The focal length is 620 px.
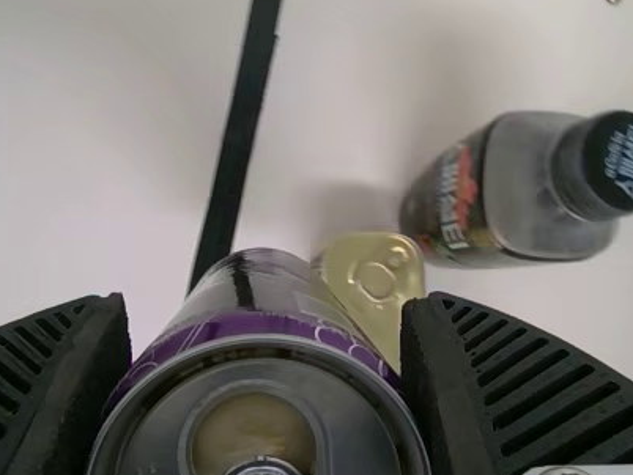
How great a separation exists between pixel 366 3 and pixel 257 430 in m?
0.349

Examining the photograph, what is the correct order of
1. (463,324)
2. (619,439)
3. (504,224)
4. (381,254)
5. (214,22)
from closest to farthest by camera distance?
(619,439), (463,324), (504,224), (381,254), (214,22)

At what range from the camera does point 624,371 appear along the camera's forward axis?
405mm

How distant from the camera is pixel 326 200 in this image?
373 millimetres

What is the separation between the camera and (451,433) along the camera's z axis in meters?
0.081

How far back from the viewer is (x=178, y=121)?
36.0 centimetres

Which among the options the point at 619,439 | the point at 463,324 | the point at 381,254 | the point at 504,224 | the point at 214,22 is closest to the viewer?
the point at 619,439

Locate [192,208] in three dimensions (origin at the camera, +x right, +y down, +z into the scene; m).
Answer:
(-0.071, -0.016, 0.356)

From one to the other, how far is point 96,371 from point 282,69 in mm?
303

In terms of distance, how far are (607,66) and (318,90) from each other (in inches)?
7.94

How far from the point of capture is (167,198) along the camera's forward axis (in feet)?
1.160

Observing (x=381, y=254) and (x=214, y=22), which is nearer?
(x=381, y=254)

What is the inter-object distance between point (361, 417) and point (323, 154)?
291mm

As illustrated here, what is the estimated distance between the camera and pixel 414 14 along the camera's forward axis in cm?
39.8

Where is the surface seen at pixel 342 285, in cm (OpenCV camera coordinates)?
(1.3, 2.5, 32.3)

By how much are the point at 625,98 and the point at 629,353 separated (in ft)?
0.565

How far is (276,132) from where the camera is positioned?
0.371 meters

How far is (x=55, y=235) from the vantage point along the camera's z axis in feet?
1.111

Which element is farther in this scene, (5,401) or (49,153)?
(49,153)

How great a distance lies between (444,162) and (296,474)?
0.246 metres

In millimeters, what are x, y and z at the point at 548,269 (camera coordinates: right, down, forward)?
(150, 21, 399)

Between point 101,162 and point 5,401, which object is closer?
point 5,401

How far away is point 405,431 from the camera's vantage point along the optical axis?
9.6 cm
